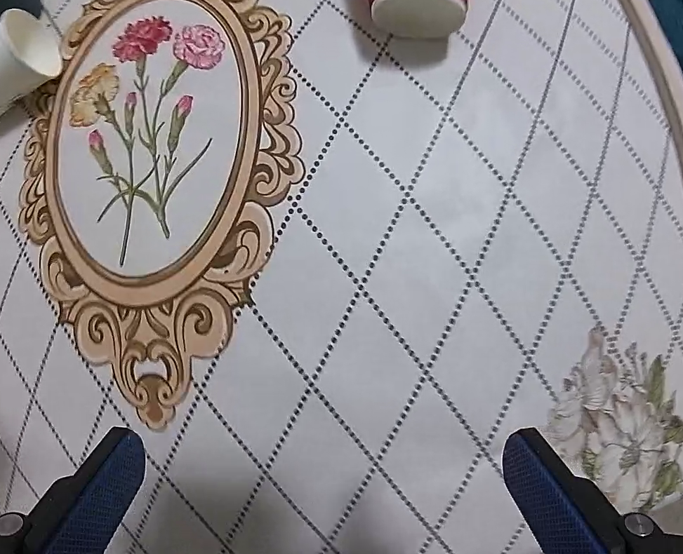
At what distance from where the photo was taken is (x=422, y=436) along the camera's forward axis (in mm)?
246

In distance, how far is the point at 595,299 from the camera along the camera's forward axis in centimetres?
25.5

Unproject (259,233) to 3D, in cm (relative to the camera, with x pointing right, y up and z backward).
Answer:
(-4.9, 2.7, -25.7)

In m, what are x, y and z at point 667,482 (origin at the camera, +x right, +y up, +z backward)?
(0.262, -0.155, -0.242)

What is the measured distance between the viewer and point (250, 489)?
24.1 centimetres

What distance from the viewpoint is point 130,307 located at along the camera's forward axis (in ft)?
0.823

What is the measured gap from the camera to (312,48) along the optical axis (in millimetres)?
268

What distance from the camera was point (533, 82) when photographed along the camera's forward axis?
0.269m

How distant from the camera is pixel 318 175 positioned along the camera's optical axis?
26.0 cm

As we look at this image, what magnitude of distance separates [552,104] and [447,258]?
0.144m

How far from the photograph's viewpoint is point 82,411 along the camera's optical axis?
24.4 cm

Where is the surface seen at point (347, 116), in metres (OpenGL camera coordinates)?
(0.004, 0.103, -0.264)

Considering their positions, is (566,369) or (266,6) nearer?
(566,369)

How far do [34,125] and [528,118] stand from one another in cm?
36.8

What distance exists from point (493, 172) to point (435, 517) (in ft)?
0.734

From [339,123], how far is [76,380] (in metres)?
0.243

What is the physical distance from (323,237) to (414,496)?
17.0 centimetres

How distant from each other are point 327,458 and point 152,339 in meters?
0.130

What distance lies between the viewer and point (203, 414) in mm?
246
